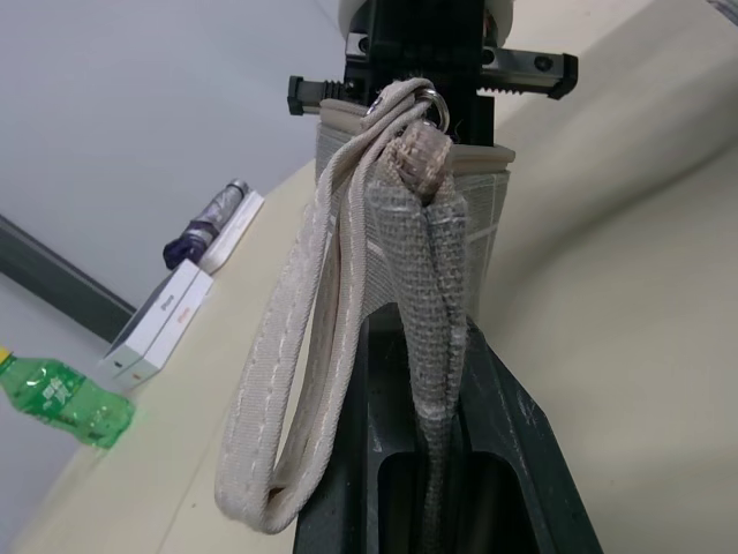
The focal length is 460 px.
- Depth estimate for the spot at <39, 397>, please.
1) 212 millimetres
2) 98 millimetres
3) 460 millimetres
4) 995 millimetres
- 3) 460 millimetres
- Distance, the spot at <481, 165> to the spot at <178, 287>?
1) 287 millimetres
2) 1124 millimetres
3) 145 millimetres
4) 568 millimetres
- 4) 568 millimetres
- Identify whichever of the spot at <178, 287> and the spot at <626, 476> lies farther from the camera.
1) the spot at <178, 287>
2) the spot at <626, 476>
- 1) the spot at <178, 287>
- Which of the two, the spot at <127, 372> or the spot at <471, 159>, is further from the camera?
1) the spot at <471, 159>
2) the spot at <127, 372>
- 2) the spot at <127, 372>
